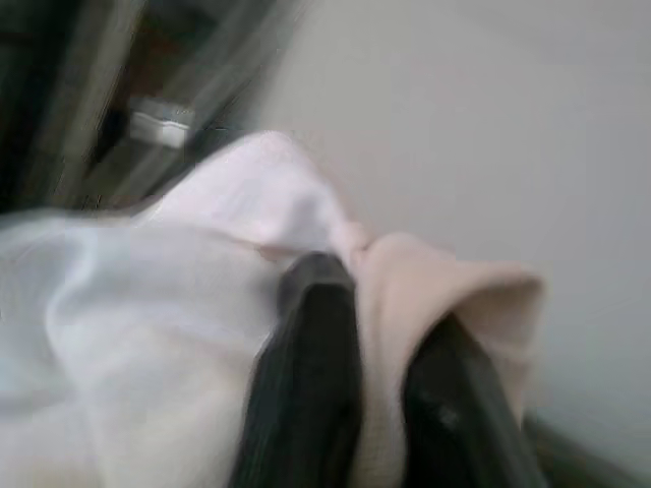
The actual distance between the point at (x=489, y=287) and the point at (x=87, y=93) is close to 105.3 centimeters.
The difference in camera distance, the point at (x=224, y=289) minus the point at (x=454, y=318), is 2.5 centimeters.
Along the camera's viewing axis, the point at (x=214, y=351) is 7.5 centimeters out.
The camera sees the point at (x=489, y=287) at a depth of 6.9 centimeters.
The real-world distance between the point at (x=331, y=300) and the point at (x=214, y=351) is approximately 2.6 centimeters.
